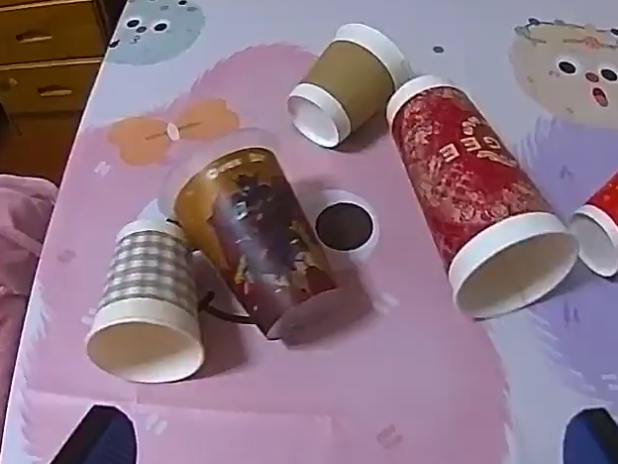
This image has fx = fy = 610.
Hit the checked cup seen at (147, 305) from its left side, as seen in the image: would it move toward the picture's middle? Yes.
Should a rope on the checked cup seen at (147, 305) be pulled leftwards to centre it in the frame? No.
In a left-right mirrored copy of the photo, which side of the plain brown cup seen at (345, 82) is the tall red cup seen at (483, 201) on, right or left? Left.
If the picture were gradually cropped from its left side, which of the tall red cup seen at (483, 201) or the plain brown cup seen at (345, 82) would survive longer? The tall red cup.
